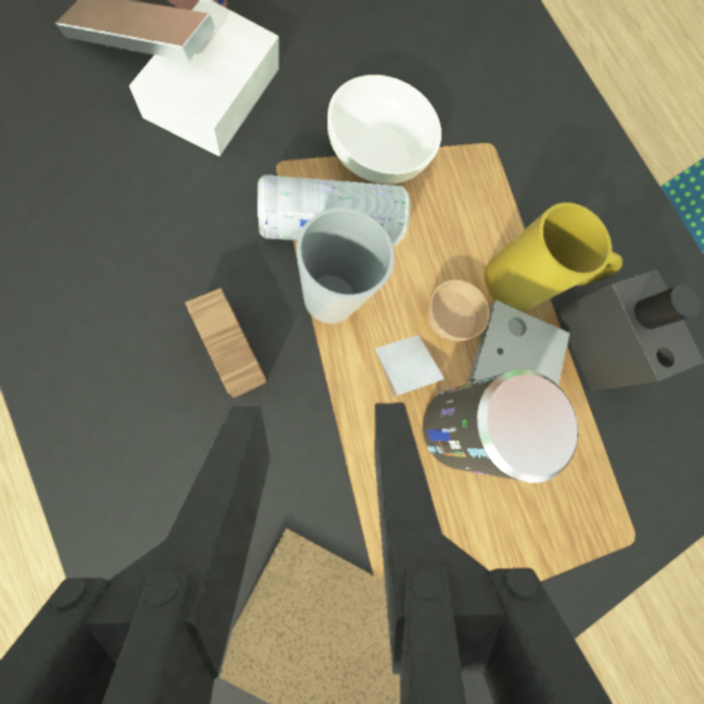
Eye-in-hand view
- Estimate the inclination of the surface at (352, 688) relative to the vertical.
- roughly 54 degrees
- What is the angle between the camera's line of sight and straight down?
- roughly 17 degrees
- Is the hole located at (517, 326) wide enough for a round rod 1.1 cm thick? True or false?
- true
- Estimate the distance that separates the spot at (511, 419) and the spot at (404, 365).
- roughly 12.1 cm
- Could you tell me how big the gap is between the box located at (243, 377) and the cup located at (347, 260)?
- roughly 5.8 cm
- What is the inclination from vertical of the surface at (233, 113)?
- roughly 1 degree
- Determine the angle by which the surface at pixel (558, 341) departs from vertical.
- roughly 90 degrees
